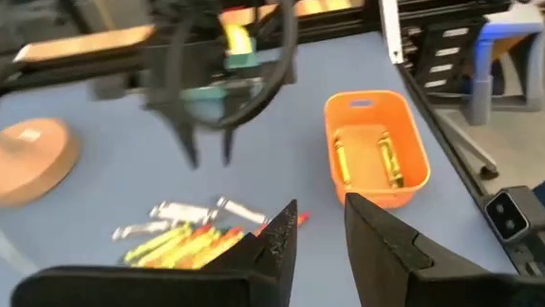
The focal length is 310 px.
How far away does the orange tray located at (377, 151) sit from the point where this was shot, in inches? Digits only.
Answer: 16.2
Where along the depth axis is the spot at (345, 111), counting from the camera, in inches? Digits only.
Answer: 16.8
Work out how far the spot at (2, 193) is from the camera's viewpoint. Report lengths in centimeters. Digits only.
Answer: 41.1
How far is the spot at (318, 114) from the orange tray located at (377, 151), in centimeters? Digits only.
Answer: 11.0
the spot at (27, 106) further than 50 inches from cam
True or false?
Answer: False
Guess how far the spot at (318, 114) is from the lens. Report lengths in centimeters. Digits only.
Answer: 47.3
